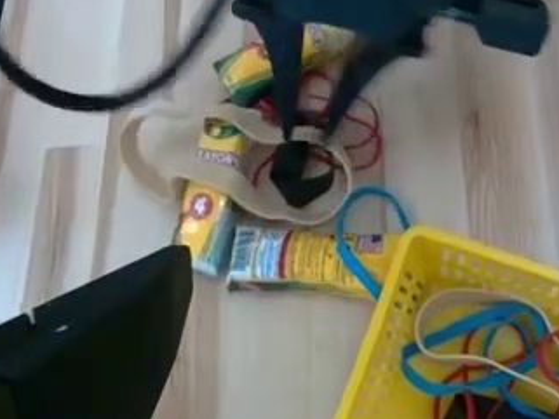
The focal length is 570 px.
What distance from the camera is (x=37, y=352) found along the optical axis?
0.068 metres

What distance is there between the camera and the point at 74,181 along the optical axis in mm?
372

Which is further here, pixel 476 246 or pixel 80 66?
pixel 80 66

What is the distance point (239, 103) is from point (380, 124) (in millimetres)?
84

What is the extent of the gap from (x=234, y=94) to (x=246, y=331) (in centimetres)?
13.5

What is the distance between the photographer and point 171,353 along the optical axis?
0.335 ft

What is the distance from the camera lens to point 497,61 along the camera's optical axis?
313 mm

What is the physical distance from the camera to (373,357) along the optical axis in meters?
0.241

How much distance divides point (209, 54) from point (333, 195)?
130 millimetres

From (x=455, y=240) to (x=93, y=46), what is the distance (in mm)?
287

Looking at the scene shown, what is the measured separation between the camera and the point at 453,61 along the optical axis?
32.1 cm

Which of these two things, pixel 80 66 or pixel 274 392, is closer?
pixel 274 392

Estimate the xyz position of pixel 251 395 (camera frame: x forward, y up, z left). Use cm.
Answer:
(30.5, -9.7, 1.3)

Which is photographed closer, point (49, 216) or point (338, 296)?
point (338, 296)

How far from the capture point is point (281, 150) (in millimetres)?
314

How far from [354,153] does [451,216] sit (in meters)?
0.066

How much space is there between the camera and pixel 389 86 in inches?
12.92

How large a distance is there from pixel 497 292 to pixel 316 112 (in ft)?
0.473

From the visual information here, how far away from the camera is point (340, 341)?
0.982 ft

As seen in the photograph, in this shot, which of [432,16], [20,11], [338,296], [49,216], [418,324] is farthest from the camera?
[20,11]

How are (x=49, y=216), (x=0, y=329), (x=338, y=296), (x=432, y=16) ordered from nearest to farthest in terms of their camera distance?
(x=0, y=329) → (x=432, y=16) → (x=338, y=296) → (x=49, y=216)

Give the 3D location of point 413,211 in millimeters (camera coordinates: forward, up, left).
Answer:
(306, -1, -74)

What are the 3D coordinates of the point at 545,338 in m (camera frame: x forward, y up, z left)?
(0.258, -0.061, -0.126)
